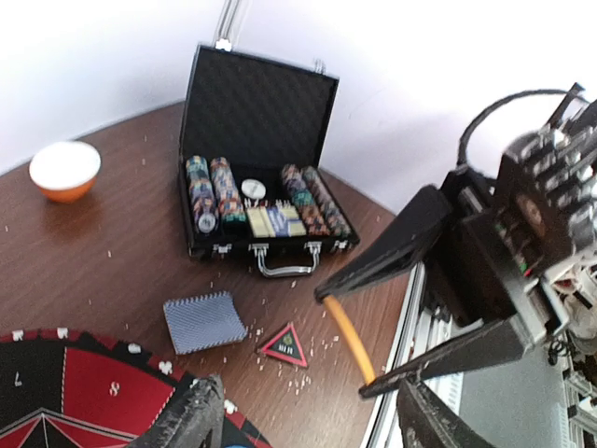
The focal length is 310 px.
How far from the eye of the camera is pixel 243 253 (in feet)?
1.49

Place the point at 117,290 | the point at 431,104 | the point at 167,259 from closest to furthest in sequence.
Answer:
the point at 117,290 < the point at 167,259 < the point at 431,104

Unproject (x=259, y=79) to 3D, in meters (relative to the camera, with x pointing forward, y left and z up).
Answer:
(0.528, 0.088, 0.283)

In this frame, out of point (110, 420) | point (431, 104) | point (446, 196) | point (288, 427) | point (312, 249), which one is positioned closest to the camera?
point (446, 196)

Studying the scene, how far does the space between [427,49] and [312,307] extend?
1.880 feet

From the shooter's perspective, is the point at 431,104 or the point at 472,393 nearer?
the point at 472,393

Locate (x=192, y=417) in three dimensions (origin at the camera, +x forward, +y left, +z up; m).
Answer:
(0.068, 0.030, -0.048)

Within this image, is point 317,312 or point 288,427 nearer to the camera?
point 288,427

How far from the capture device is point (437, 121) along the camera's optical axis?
0.63m

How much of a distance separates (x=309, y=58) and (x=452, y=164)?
1.400 feet

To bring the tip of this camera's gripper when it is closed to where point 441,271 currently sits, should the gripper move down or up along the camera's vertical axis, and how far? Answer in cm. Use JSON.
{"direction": "up", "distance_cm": 2.9}

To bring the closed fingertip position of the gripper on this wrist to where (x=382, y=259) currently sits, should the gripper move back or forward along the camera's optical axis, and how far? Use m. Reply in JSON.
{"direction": "forward", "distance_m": 0.057}

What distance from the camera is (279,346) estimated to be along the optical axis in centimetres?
37.9

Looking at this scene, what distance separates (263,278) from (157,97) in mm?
542

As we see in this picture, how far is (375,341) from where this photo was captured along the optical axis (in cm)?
44.9

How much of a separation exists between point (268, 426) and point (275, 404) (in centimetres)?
2.9

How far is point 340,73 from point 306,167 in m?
0.25

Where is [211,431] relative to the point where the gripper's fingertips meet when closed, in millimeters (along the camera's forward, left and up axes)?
(-12, 31, -9)

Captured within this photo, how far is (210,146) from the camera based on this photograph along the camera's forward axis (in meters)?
0.54

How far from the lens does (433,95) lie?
0.61 m

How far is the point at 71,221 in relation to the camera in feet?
1.22

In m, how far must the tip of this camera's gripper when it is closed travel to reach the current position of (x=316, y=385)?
0.30

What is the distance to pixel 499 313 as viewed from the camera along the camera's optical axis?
0.430 feet

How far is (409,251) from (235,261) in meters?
0.34

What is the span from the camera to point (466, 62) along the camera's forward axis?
539 millimetres

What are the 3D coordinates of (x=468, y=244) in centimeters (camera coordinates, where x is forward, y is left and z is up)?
(14.1, -8.0, -0.5)

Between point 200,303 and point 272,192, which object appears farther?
point 272,192
